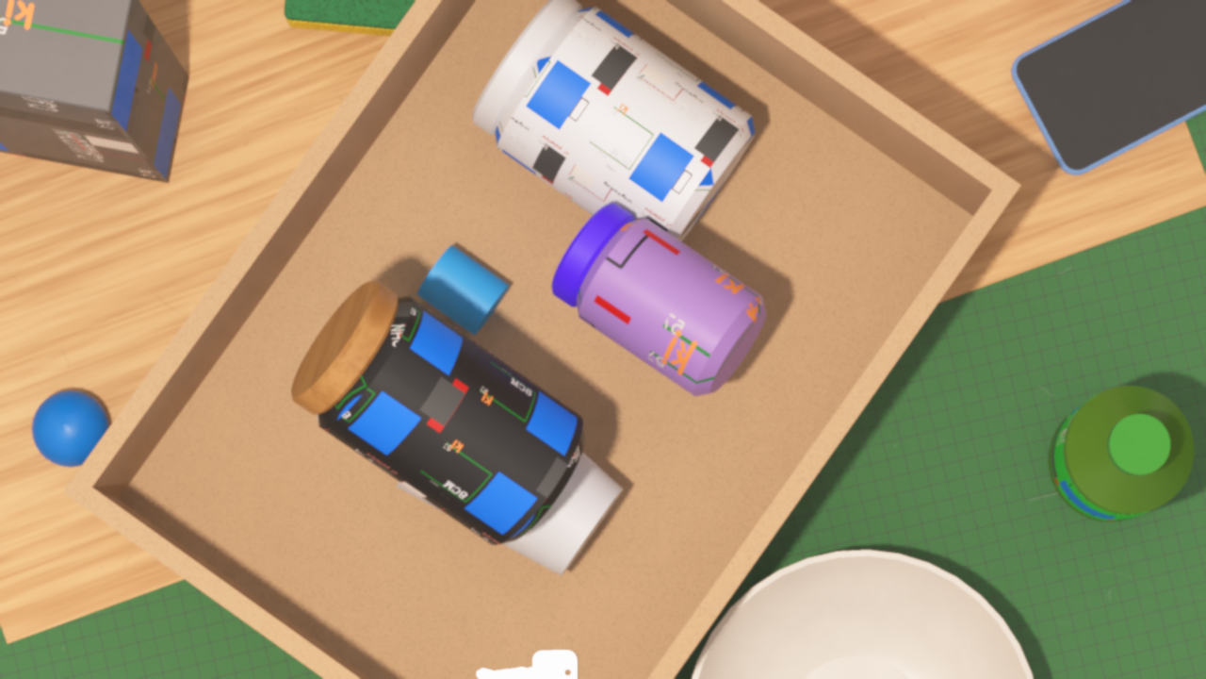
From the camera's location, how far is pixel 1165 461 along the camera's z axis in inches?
87.16

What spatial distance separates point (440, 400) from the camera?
2.16 meters

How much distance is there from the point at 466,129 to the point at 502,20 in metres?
0.06

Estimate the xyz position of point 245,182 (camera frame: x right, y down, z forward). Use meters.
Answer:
(-0.188, -0.082, 2.344)

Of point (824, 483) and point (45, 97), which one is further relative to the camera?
point (824, 483)

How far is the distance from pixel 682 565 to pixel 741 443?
0.231 ft

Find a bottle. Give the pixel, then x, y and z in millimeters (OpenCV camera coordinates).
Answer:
(1121, 454), at (255, 56, 2194)

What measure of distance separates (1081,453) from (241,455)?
0.44 metres

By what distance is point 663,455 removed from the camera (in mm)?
2328

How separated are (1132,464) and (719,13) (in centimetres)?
31.4

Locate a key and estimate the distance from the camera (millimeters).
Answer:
(541, 668), 2315 millimeters

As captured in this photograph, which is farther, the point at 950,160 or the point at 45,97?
the point at 950,160

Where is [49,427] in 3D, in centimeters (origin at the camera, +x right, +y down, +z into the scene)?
(-28.5, 4.5, 229.5)

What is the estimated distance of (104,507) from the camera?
2.21 m

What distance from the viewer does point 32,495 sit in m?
2.33

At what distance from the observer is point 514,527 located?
218.7 centimetres

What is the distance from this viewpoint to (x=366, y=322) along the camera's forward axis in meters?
2.16

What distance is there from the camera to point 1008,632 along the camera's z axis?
2270 mm
